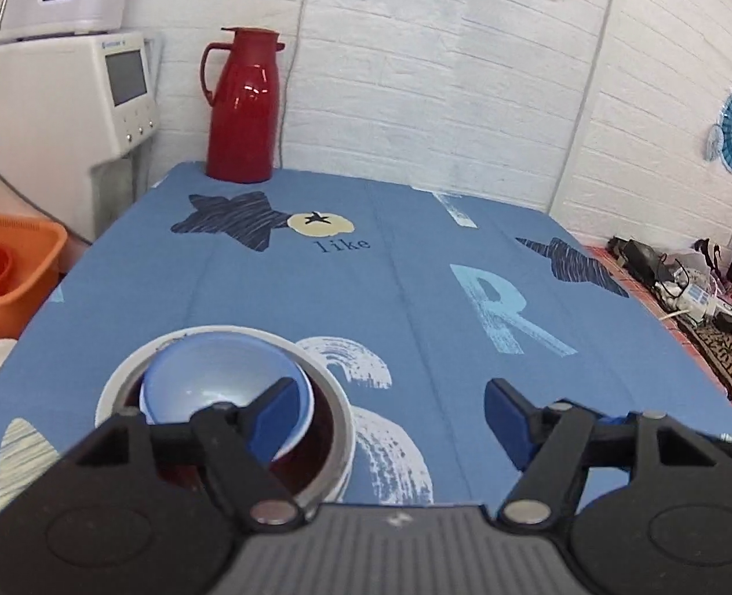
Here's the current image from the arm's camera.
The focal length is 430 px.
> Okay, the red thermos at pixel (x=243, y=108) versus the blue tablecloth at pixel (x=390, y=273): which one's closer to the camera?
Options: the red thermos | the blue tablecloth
the blue tablecloth
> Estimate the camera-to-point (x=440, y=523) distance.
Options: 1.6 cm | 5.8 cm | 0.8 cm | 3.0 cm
5.8 cm
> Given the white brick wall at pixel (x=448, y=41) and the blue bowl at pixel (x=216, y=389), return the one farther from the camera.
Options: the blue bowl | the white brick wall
the white brick wall
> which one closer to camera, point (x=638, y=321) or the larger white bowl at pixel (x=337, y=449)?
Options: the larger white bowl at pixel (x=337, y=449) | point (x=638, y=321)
the larger white bowl at pixel (x=337, y=449)
